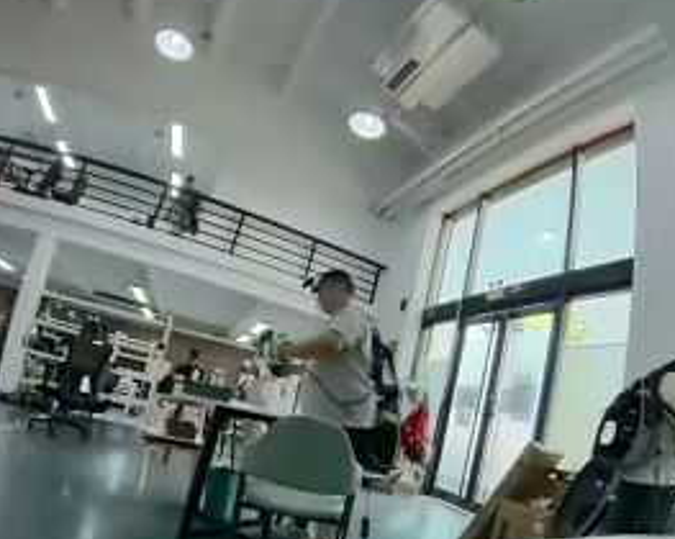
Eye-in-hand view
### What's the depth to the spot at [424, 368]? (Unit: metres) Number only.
5.424

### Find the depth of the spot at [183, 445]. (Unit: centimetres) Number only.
219.7

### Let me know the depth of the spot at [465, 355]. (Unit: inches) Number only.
186.9

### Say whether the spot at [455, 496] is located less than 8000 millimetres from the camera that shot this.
Yes.

